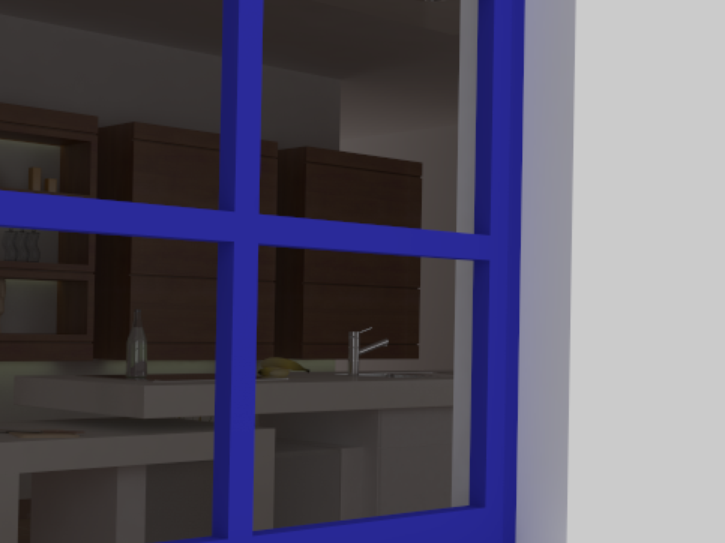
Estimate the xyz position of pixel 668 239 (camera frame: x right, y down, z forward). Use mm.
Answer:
(408, -43, 1750)

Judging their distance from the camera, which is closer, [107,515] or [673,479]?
[673,479]

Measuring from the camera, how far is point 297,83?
26.2 feet

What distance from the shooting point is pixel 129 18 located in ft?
22.2

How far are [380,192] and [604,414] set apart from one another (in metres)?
6.30

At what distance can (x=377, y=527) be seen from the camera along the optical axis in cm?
151

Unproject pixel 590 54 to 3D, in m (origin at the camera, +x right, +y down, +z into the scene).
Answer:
(0.28, -0.27, 1.65)

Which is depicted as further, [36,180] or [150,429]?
[36,180]

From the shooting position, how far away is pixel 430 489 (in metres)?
4.93

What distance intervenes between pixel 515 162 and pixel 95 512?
9.65ft

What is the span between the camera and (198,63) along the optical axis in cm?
754

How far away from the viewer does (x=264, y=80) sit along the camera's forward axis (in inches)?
309

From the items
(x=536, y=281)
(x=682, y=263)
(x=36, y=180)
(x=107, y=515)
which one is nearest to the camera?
(x=536, y=281)

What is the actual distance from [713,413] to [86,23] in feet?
18.4

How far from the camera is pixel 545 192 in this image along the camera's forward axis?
1652 mm

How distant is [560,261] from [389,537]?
40 cm

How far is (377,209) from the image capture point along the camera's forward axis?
789cm

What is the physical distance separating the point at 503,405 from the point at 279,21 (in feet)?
17.3

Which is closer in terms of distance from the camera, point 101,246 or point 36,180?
point 36,180

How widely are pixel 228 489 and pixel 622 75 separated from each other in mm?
736

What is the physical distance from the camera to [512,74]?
168 centimetres

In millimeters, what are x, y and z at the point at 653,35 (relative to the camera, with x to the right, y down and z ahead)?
(383, -311, 1734)

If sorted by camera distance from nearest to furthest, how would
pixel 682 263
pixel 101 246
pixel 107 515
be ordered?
pixel 682 263 < pixel 107 515 < pixel 101 246
